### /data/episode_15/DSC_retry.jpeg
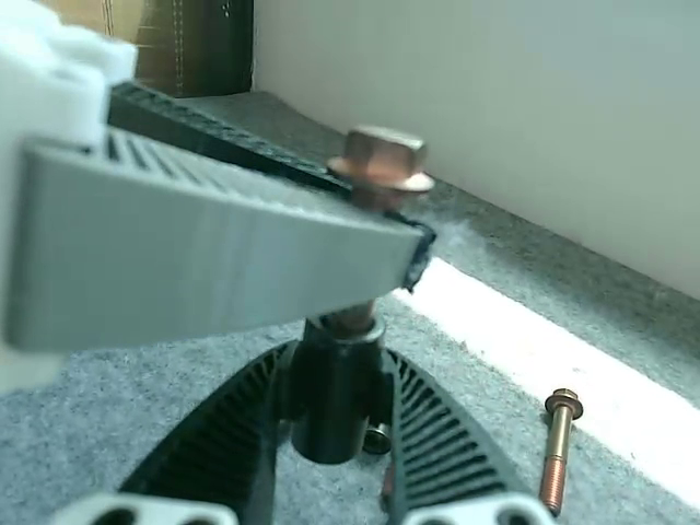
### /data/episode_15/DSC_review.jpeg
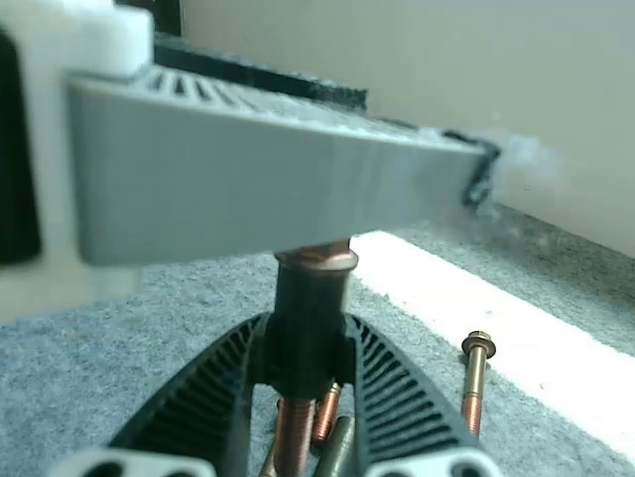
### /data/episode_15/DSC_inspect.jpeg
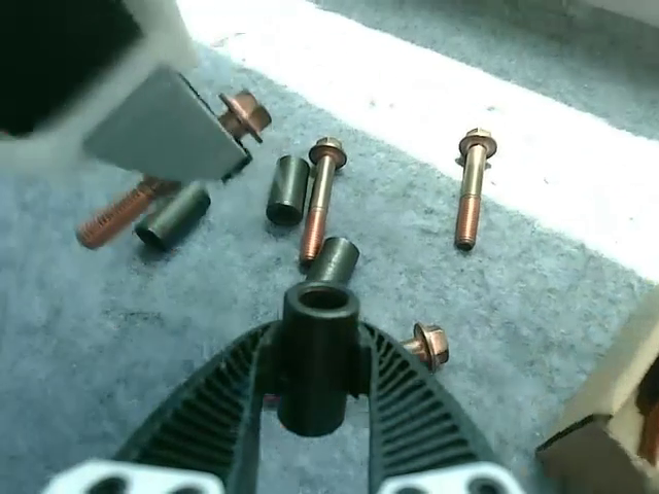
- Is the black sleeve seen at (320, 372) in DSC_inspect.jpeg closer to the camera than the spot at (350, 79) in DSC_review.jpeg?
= Yes.
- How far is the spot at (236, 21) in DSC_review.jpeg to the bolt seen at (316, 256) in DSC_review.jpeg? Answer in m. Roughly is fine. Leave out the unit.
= 0.61
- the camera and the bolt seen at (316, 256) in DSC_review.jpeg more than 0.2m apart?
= No.
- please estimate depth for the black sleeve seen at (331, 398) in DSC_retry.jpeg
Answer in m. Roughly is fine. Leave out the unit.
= 0.11
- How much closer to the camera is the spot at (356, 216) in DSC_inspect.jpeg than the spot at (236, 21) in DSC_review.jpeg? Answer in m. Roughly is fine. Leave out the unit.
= 0.38
